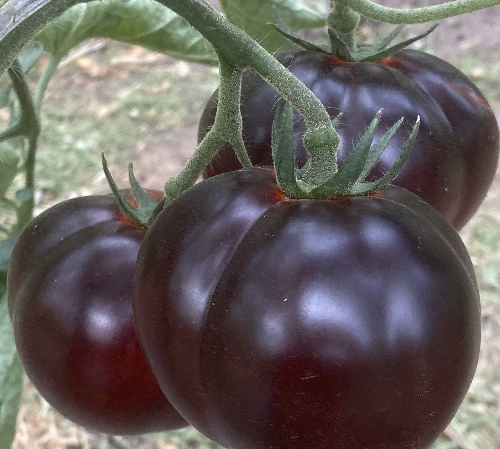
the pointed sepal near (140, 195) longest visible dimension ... 23 mm
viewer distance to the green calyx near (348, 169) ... 210 mm
